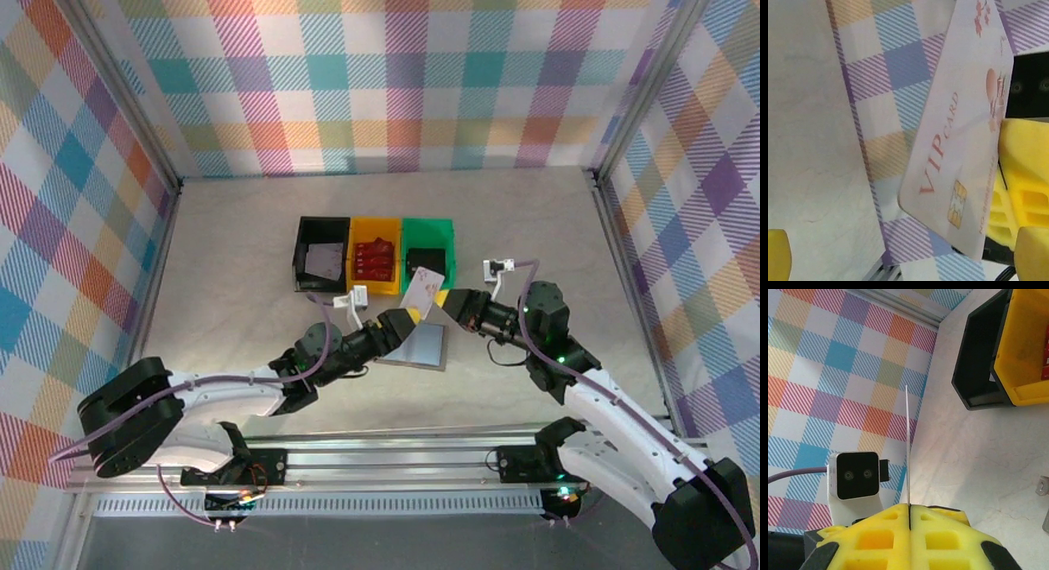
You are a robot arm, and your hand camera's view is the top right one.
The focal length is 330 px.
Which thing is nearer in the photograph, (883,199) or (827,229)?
(827,229)

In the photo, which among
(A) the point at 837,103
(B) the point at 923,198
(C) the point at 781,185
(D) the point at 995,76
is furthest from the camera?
(A) the point at 837,103

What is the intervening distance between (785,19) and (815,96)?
12.2 centimetres

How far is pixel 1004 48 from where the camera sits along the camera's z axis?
0.412 ft

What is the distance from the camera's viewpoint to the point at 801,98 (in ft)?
1.524

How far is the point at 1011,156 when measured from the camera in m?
0.121

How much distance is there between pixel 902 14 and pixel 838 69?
0.197 meters

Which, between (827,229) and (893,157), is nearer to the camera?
(827,229)

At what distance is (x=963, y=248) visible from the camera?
0.094 m

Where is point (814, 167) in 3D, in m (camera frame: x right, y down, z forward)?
(-0.130, 0.037, 0.453)

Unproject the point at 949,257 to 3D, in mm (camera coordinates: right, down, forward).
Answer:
(82, 231, 667)

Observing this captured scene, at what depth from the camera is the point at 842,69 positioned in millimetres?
729

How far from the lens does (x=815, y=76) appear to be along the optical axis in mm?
525

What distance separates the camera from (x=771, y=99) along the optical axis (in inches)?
15.32

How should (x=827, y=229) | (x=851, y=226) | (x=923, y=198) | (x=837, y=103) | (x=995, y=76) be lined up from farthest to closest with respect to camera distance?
(x=837, y=103), (x=851, y=226), (x=827, y=229), (x=995, y=76), (x=923, y=198)

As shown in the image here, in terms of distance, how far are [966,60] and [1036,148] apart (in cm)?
4.8

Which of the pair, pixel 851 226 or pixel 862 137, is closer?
pixel 851 226

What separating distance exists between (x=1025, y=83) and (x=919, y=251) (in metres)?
0.543

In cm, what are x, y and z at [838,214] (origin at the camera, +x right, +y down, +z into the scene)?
(-10.3, 10.9, 48.7)

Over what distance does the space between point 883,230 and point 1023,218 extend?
59.0 cm

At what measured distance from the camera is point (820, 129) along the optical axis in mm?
497

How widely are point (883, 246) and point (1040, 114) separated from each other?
49.7 centimetres

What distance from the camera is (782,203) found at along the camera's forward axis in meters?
0.365
